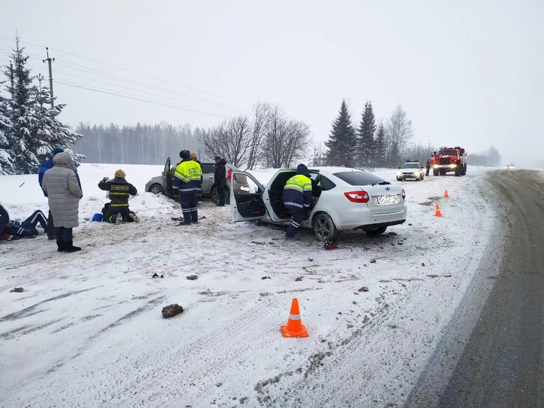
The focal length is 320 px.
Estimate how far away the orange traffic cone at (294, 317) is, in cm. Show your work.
Edges: (293, 297), (306, 337)
Physical size: about 40.0 cm
Size in the image = sqrt((306 - 293)^2 + (337 - 297)^2) = 42 px
Depth = focal length * physical size / size in the image = 320 * 40.0 / 42 = 304.8 cm
